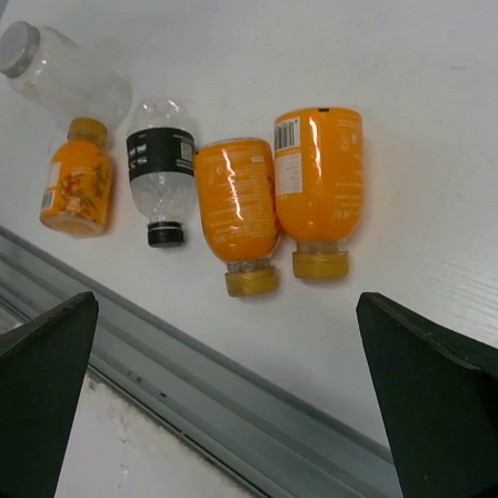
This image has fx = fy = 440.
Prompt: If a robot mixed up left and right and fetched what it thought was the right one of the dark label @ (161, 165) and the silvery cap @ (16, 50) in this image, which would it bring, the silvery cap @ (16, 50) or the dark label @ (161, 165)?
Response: The silvery cap

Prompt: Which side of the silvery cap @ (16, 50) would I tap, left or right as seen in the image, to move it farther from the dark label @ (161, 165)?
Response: Right

